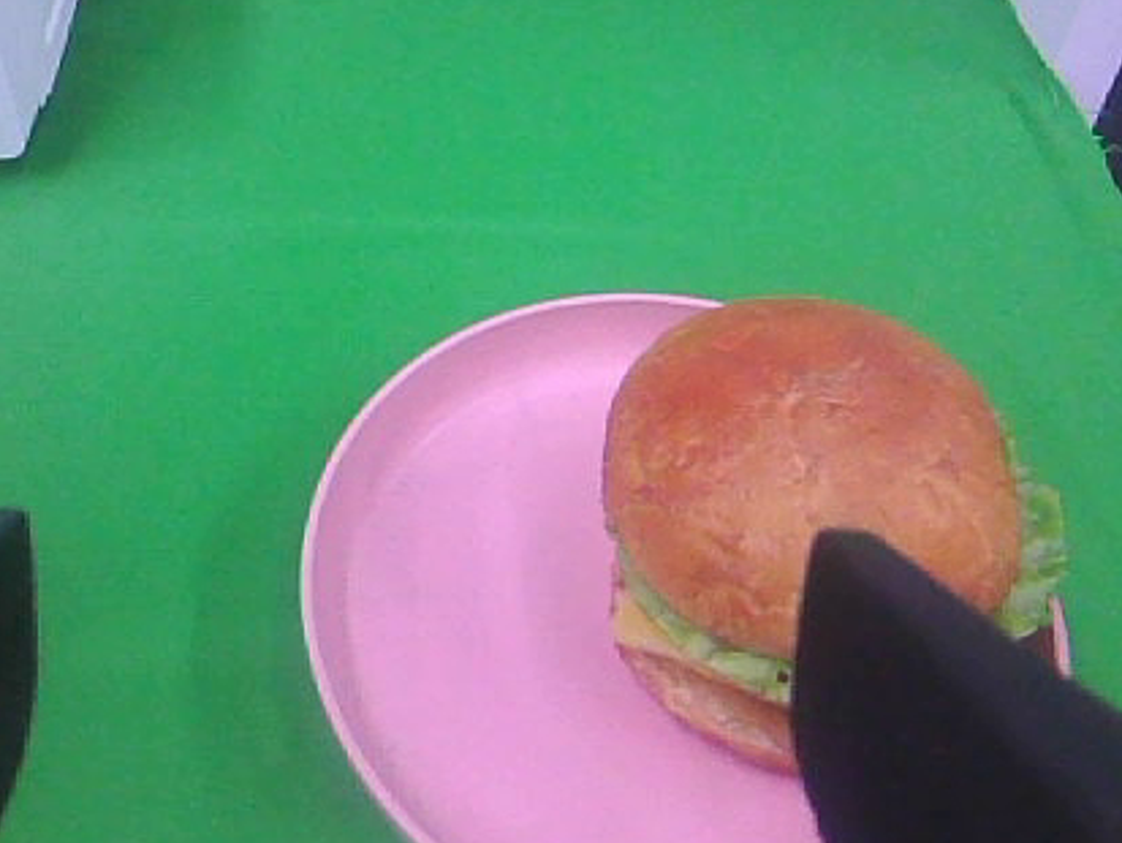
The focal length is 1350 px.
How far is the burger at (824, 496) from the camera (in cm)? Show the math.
Real span ≈ 11.1 cm
Endpoints: (611, 614), (989, 406)
Apparent span = √((989 − 611)² + (614 − 406)²) = 431 px
Depth = focal length × real span / apparent span = 1350 × 11.1 / 431 = 34.8 cm
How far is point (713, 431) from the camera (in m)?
0.334
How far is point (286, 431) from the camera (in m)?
0.453
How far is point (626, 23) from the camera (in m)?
0.621
